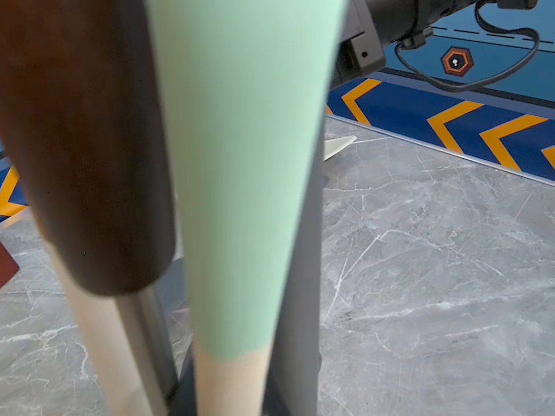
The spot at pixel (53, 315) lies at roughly 397 mm from the camera.
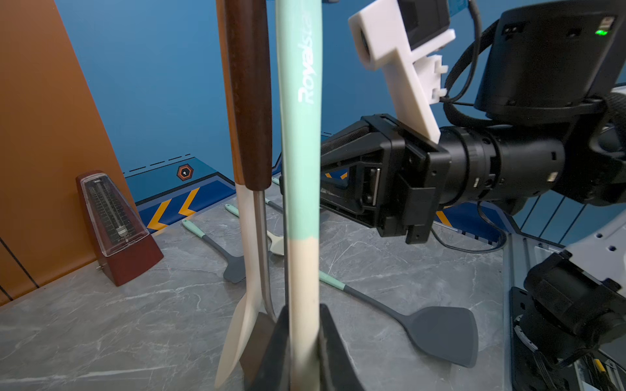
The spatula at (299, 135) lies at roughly 64 mm from the camera.
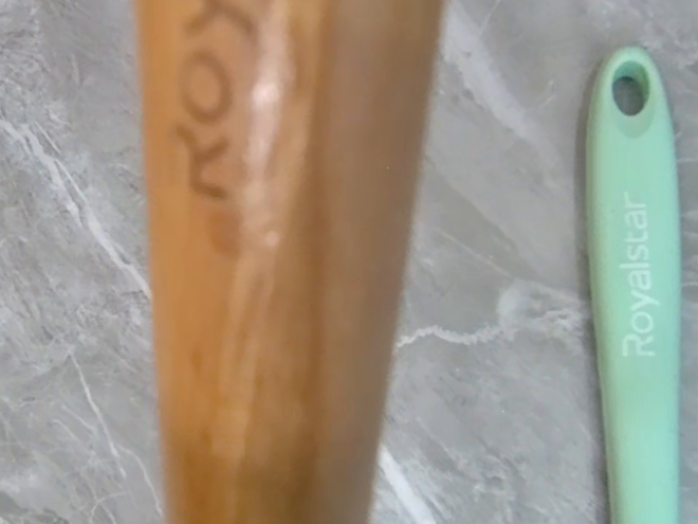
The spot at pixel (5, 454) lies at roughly 202 mm from the camera.
